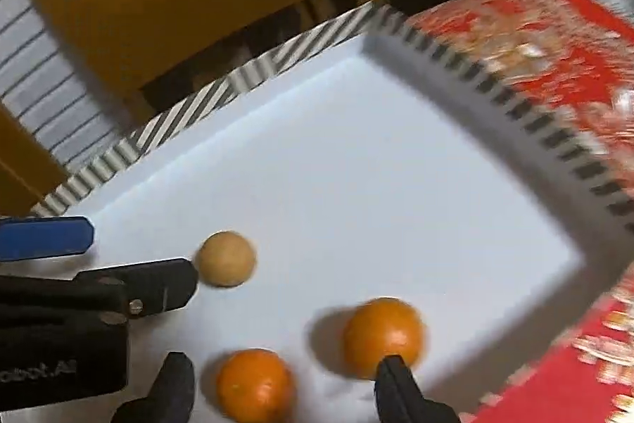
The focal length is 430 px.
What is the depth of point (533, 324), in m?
0.160
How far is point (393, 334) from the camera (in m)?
0.148
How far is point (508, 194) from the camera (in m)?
0.192
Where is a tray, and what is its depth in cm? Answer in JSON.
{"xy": [373, 160], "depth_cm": 22.6}
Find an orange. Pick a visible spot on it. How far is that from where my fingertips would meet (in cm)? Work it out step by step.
Where the fingertips would meet: pixel (285, 370), depth: about 12.9 cm
Orange: pixel (255, 389), depth: about 15.8 cm
Forward = object depth - fingertip depth = 15.8 - 12.9 = 2.9 cm
Right of the fingertips: about -1.1 cm
Down from the fingertips: about 1.6 cm
Straight-line distance = sqrt(forward^2 + right^2 + down^2) = sqrt(2.9^2 + (-1.1)^2 + 1.6^2) = 3.5 cm
